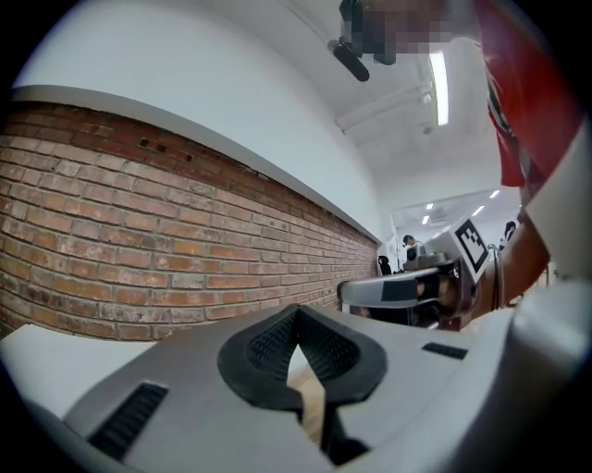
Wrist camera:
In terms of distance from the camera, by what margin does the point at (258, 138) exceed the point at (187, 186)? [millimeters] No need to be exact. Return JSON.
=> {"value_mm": 112}
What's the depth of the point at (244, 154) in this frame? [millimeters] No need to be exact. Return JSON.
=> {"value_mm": 540}
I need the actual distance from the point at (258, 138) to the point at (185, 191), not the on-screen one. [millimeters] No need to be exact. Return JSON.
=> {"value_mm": 396}
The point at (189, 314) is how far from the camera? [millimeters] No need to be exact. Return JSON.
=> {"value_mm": 387}
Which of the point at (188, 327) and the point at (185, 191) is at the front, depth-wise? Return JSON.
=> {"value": "point at (188, 327)"}
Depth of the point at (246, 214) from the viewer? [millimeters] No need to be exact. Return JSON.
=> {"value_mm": 632}
